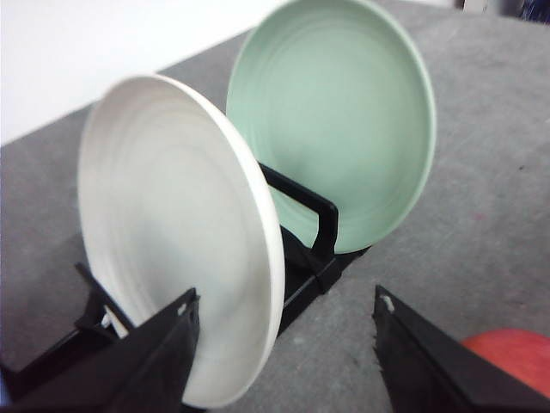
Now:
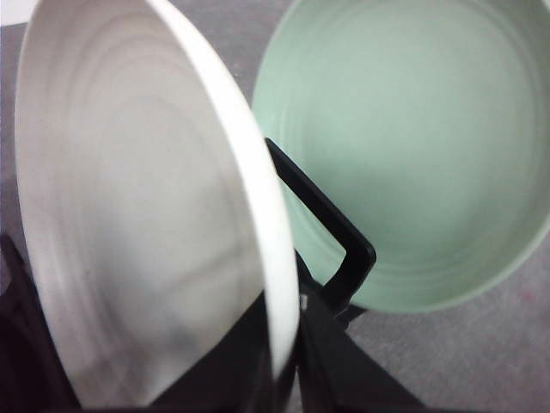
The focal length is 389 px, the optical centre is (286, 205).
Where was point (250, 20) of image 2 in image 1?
[213, 73]
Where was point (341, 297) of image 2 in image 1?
[326, 249]
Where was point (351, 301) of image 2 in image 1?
[335, 251]
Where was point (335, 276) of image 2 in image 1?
[317, 237]
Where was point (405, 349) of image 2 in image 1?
[389, 278]
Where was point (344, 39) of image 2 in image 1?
[278, 66]
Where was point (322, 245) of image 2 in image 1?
[305, 218]
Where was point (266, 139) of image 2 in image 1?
hidden
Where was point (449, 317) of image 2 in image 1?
[419, 247]
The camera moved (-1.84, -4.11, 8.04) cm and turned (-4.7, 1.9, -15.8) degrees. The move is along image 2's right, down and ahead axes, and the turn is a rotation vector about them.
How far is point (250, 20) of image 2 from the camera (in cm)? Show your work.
Match in image 1: (213, 73)
Lens distortion: small
With the camera's turn undone = (213, 73) rotated by (4.7, -1.9, 15.8) degrees = (242, 18)
Disparity in x = 242 - 250 = -8 px, too small to triangulate
Estimated depth ~ 51.4 cm
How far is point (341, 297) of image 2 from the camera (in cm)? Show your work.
Match in image 1: (326, 249)
Lens distortion: small
With the camera's turn undone = (326, 249) rotated by (4.7, -1.9, 15.8) degrees = (304, 225)
Disparity in y = 225 - 297 = -72 px
Pixels from centre = 225 - 205 = 20 px
Depth = (focal length * move down - pixels from centre * move ahead) / disparity = (389 * (-4.11) - 20 * 8.04) / (-72) = (-1598.79 - 160.8) / (-72) = -1759.59 / (-72) = 24.4 cm
